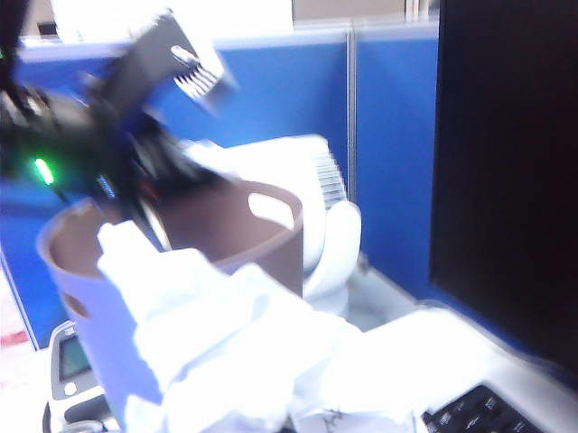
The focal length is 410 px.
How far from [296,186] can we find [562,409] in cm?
38.3

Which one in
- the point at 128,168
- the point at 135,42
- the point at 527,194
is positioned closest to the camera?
the point at 135,42

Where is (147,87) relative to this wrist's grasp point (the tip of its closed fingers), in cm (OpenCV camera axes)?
(-7.4, -10.9, 13.8)

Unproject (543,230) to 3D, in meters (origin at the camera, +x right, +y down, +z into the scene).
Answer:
(0.178, 0.011, 0.296)

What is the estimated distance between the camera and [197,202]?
1.420 ft

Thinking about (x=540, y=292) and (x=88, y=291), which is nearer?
(x=88, y=291)

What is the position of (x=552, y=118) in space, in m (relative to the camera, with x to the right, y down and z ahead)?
(0.168, -0.063, 0.269)

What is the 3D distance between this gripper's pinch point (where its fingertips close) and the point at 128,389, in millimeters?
233

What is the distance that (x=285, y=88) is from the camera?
27.81 inches

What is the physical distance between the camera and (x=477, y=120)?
0.322 metres

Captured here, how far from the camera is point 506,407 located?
403mm

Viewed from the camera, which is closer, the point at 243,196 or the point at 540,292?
the point at 540,292

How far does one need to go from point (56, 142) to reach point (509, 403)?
17.72 inches

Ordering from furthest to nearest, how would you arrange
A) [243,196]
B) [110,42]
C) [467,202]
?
[110,42] > [243,196] > [467,202]

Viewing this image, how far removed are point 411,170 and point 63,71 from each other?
0.514m

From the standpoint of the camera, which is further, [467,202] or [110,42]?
[110,42]

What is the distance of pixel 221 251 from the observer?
17.87 inches

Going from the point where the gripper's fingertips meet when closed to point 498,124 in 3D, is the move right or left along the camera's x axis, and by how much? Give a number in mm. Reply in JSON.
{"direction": "right", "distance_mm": 161}

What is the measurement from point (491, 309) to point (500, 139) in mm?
151

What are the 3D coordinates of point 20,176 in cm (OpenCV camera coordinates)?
(-15.0, -2.1, 22.6)

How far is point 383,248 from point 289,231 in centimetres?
49.0

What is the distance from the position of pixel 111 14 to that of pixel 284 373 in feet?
5.658

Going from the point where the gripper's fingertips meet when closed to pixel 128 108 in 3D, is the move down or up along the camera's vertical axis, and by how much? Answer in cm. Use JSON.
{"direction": "up", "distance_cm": 10.3}

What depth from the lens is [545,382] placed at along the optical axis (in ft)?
1.517

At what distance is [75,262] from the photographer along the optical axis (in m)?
0.339

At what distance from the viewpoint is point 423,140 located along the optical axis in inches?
23.94

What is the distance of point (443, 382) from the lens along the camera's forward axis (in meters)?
0.475
